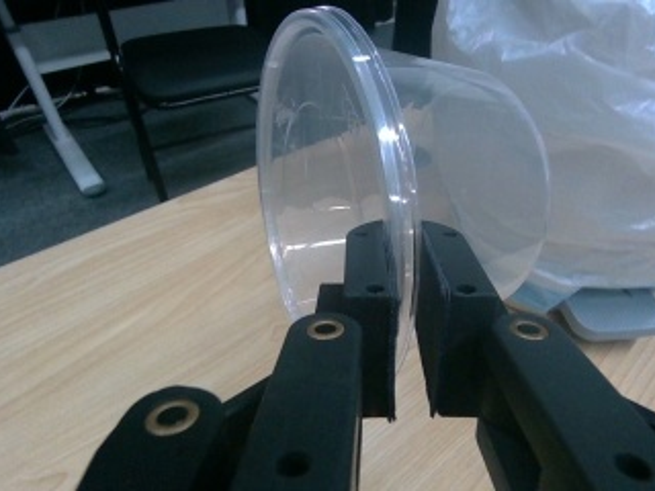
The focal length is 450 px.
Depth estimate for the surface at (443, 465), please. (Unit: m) 0.251 metres
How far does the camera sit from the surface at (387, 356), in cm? 8.1 centimetres
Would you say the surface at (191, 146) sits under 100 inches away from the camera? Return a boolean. True
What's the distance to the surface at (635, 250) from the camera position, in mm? 239 millimetres
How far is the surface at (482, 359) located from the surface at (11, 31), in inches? 68.4 inches
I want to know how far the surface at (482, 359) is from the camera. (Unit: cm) 7.6 centimetres
